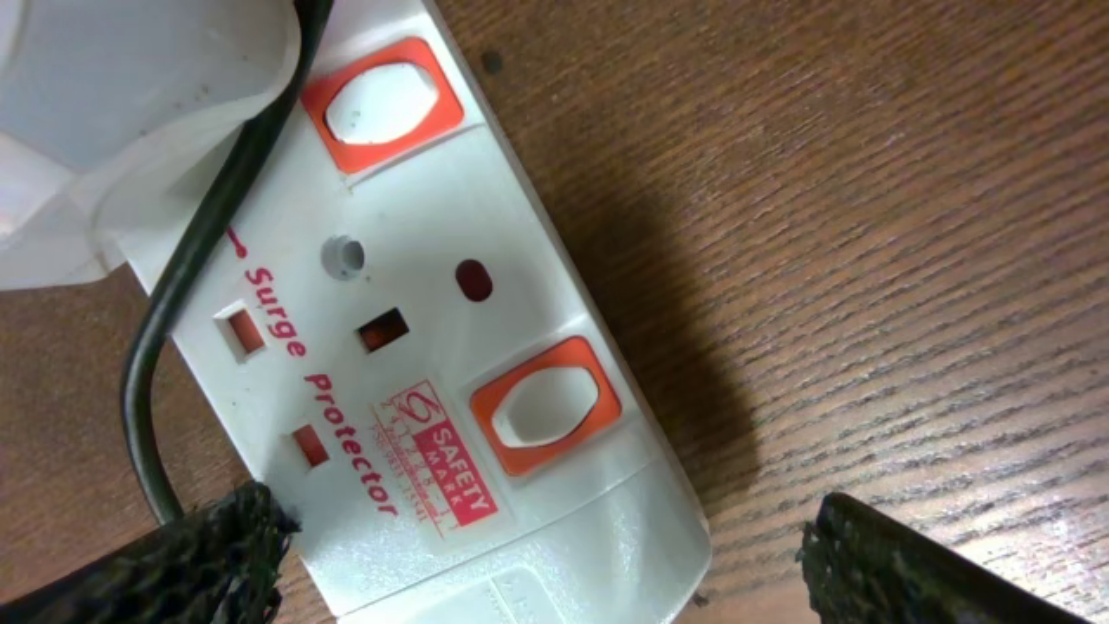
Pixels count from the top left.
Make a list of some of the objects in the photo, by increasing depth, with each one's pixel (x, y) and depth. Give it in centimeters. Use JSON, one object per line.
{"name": "black cable", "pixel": [259, 136], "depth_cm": 8.2}
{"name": "white surge protector", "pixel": [392, 333], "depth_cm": 9.0}

